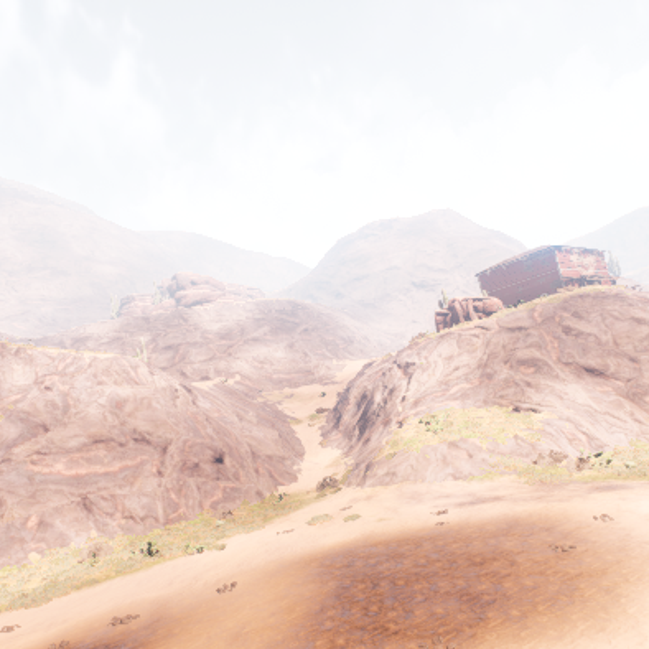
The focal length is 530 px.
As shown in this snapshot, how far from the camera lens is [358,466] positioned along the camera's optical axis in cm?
2677

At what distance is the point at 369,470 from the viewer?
2433cm

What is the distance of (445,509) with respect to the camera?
17.7 meters

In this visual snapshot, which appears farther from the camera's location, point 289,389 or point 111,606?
point 289,389

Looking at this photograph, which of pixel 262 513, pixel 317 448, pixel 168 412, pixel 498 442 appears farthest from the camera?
pixel 317 448

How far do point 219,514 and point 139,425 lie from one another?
6.90 metres

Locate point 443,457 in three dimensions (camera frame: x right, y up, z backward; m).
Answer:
(5.13, -5.76, -22.49)

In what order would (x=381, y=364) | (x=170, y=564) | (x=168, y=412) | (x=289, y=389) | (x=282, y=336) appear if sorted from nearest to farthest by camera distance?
(x=170, y=564) < (x=168, y=412) < (x=381, y=364) < (x=289, y=389) < (x=282, y=336)

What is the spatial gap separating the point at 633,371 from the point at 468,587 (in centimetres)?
2009

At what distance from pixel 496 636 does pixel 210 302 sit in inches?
2542

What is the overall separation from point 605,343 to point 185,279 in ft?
186

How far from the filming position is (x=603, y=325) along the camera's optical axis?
2906cm

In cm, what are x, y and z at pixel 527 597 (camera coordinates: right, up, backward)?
(381, -514, -973)

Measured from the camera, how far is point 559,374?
26.9 meters

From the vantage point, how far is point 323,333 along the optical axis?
6655 centimetres

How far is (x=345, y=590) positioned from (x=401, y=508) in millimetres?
7884

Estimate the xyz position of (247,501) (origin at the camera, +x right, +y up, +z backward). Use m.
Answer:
(-3.79, -8.83, -25.82)

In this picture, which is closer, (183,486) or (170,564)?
(170,564)

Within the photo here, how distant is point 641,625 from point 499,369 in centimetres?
2157

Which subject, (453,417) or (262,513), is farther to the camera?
(453,417)

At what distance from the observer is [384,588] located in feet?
37.9

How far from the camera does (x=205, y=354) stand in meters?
60.6

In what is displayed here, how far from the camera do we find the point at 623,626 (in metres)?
7.98
